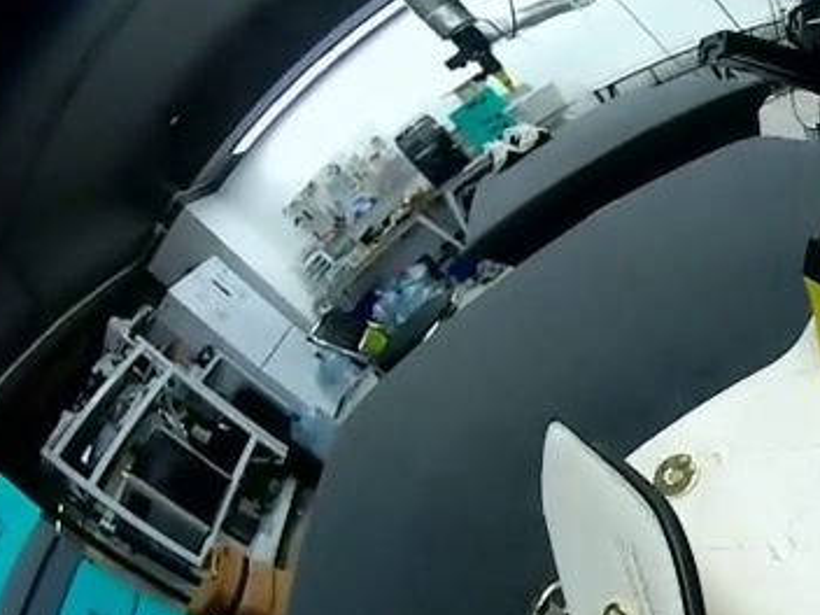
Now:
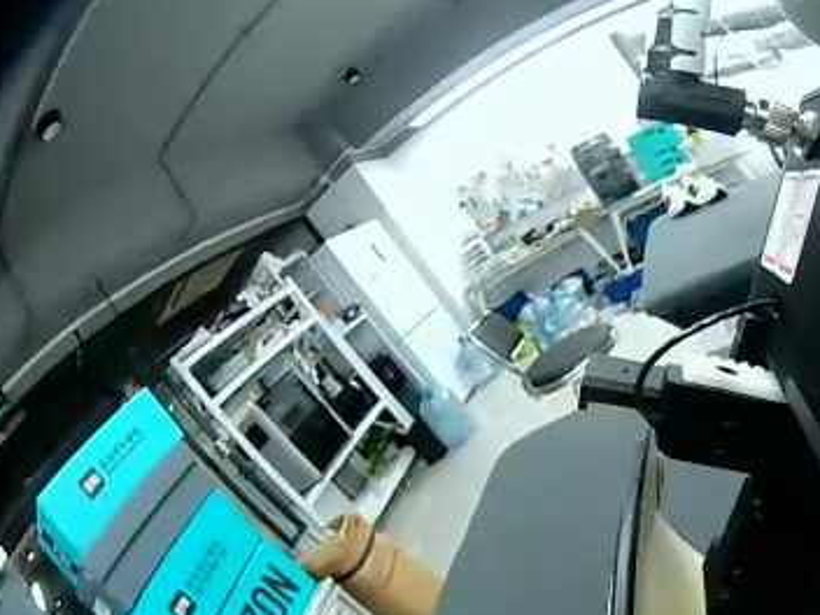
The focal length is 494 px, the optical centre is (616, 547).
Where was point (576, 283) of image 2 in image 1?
[421, 269]
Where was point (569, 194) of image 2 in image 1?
[400, 184]
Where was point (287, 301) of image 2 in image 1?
[141, 360]
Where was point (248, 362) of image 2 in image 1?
[114, 432]
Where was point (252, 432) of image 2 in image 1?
[133, 502]
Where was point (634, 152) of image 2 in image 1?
[460, 127]
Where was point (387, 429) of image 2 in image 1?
[265, 464]
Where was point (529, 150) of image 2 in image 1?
[355, 149]
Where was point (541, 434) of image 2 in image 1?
[373, 395]
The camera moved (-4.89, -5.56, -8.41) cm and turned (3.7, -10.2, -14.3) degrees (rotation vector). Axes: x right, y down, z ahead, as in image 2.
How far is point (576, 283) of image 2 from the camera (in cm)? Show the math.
Match in image 1: (421, 269)
Lens distortion: too large to triangulate
Depth by eye ≈ 368.9 cm
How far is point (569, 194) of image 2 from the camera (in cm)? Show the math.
Match in image 1: (400, 184)
Lens distortion: too large to triangulate
Depth by eye ≈ 394.8 cm
